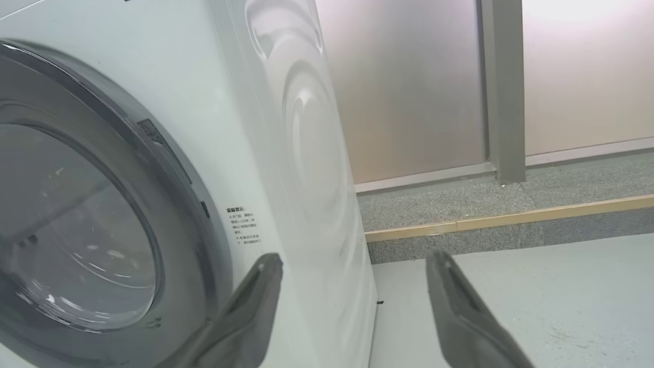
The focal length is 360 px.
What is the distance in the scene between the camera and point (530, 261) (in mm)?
980

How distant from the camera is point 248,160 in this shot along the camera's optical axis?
1.337 feet

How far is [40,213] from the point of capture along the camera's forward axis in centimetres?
53.9

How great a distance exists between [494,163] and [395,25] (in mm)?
594

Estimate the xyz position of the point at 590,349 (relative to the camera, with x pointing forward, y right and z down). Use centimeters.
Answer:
(66.5, 53.1, 33.3)

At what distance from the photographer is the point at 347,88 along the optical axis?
1353 mm

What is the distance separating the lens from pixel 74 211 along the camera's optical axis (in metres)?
0.52

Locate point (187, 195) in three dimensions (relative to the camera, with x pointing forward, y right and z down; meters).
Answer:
(0.402, -0.150, 0.013)

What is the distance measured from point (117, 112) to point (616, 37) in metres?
1.41

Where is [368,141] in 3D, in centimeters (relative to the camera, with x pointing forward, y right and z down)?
(141.0, 15.8, -16.0)

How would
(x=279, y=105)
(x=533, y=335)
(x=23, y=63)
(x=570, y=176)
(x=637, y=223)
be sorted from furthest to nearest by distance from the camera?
1. (x=570, y=176)
2. (x=637, y=223)
3. (x=533, y=335)
4. (x=279, y=105)
5. (x=23, y=63)

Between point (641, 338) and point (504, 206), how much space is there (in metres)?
0.50

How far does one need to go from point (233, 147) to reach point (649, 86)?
1.42 metres

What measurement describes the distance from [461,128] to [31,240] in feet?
4.12

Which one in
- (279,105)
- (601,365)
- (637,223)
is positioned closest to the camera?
(279,105)

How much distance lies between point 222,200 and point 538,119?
3.998 ft

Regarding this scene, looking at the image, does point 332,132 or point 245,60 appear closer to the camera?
point 245,60

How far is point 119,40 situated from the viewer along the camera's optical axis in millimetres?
393

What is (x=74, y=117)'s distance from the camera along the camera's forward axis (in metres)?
0.40

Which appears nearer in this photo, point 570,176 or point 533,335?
point 533,335

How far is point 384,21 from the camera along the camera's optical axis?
49.33 inches

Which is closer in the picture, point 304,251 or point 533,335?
point 304,251

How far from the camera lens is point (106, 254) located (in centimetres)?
54.5
